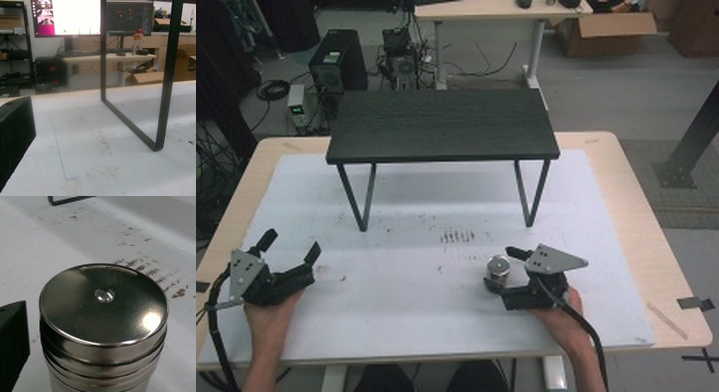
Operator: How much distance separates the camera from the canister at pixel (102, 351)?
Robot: 59 mm.
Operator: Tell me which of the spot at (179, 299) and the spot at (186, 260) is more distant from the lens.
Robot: The spot at (186, 260).
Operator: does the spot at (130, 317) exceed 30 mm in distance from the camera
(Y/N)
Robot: Y.
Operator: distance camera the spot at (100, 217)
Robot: 326 mm.
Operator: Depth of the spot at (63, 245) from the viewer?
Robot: 266 mm.
